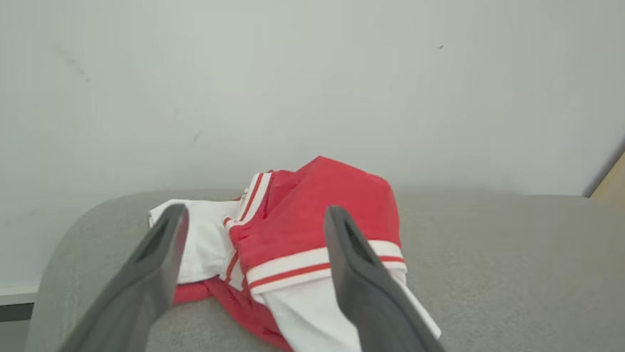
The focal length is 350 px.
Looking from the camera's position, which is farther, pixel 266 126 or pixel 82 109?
pixel 266 126

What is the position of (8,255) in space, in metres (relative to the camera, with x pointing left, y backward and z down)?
(0.447, -0.437, 0.116)

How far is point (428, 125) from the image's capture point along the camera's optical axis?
2.202 feet

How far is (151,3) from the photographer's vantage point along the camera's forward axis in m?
0.375

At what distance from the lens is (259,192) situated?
27.2cm

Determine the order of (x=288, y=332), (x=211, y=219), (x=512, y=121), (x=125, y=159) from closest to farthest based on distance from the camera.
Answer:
(x=288, y=332)
(x=211, y=219)
(x=125, y=159)
(x=512, y=121)

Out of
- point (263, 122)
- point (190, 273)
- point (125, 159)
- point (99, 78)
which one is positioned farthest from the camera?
point (263, 122)

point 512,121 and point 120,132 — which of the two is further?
point 512,121

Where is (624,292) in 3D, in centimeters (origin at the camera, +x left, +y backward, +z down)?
(-33.8, -40.2, 12.7)

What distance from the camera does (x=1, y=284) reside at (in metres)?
0.453

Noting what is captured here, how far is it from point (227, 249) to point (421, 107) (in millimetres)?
504

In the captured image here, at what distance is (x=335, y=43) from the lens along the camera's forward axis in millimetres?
503

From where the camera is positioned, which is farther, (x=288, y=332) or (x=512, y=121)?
(x=512, y=121)

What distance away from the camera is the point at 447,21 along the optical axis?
1.849 feet

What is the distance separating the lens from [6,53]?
33.0 cm

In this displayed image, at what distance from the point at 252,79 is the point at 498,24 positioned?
42.2 cm

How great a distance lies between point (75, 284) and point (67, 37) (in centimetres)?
27.9

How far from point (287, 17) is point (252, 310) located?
375 millimetres

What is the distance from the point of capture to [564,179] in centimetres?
102.2

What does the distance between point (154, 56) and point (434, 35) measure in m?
0.415

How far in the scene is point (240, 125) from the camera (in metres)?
0.505

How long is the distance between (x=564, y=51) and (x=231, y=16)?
649 millimetres

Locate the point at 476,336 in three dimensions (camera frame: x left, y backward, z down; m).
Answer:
(-0.125, -0.277, 0.124)
